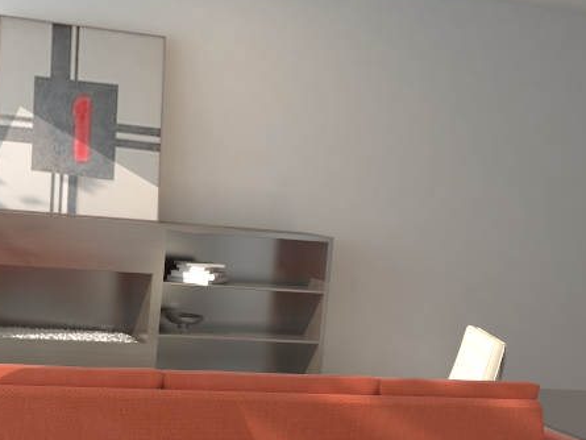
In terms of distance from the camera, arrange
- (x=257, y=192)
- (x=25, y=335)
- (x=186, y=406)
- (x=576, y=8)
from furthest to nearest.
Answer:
1. (x=576, y=8)
2. (x=257, y=192)
3. (x=25, y=335)
4. (x=186, y=406)

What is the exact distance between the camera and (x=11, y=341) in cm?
757

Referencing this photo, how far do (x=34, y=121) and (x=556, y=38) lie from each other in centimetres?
443

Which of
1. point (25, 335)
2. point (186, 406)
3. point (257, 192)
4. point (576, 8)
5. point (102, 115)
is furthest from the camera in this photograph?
point (576, 8)

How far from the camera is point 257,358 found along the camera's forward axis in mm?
8793

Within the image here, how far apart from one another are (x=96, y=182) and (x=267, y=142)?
4.80 ft

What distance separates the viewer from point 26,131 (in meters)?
7.93

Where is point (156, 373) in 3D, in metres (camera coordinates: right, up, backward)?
(-0.44, -0.49, -3.70)

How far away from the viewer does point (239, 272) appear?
8.69 meters

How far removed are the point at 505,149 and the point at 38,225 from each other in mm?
4029

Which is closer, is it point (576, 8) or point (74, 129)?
point (74, 129)

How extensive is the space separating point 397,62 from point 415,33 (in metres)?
0.28

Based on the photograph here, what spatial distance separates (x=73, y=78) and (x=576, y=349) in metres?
4.86

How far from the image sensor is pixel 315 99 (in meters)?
9.01

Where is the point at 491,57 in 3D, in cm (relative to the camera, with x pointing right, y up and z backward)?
(161, 132, -957)

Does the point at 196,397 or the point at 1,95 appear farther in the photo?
the point at 1,95

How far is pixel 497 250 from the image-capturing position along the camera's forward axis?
970 cm

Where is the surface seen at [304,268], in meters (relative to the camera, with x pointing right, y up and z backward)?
(0.09, -0.36, -8.74)

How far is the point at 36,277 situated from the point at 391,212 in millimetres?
3028

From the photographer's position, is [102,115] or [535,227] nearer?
[102,115]

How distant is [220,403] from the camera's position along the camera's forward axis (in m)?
3.69

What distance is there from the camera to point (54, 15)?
324 inches

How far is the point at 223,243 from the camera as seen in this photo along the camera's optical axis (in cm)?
864
